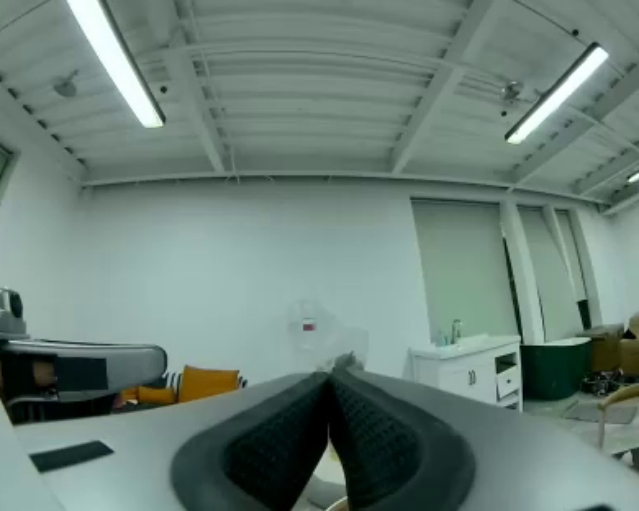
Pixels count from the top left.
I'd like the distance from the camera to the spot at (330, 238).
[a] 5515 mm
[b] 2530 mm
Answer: [b] 2530 mm
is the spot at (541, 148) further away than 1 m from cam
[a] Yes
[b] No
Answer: [a] Yes
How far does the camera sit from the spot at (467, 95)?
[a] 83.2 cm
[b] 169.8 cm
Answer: [b] 169.8 cm
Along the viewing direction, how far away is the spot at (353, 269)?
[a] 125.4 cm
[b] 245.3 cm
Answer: [b] 245.3 cm
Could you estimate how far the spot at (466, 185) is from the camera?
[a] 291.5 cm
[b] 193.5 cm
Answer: [a] 291.5 cm
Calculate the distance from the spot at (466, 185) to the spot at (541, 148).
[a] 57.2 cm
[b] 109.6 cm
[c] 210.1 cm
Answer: [b] 109.6 cm
